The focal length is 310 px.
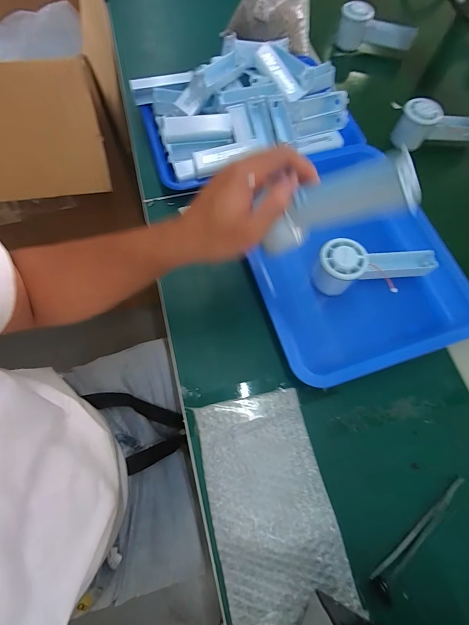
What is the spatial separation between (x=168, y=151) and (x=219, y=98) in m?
0.117

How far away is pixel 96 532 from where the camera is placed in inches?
12.88

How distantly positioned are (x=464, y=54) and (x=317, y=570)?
5.328 feet

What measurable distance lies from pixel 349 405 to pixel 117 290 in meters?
0.301

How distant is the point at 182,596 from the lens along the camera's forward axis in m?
0.927

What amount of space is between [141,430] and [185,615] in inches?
32.38

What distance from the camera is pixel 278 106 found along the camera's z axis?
1.635ft

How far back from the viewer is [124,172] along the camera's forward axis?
63.2 cm

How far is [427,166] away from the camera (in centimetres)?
62.0

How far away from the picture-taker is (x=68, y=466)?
1.065 feet

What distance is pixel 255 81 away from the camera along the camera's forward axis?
1.649 feet

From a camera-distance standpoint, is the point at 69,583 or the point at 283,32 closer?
the point at 69,583

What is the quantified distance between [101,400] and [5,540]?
232 millimetres

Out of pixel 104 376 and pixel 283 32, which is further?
pixel 283 32

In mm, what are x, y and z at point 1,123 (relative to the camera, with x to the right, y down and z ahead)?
(-361, -294, 474)

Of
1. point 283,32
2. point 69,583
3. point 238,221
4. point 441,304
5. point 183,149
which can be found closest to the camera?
point 238,221

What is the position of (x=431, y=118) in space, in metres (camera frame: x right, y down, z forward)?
(0.325, -0.320, 0.504)

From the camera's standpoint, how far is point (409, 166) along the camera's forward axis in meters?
0.208

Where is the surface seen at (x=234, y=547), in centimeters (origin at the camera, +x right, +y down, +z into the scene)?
(0.0, 24.0, 31.2)

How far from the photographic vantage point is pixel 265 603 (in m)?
0.302

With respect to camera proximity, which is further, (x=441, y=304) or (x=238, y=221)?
(x=441, y=304)

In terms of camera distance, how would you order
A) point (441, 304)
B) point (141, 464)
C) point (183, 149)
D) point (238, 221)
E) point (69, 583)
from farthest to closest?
point (183, 149), point (141, 464), point (441, 304), point (69, 583), point (238, 221)

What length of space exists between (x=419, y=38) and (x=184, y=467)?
1.971m
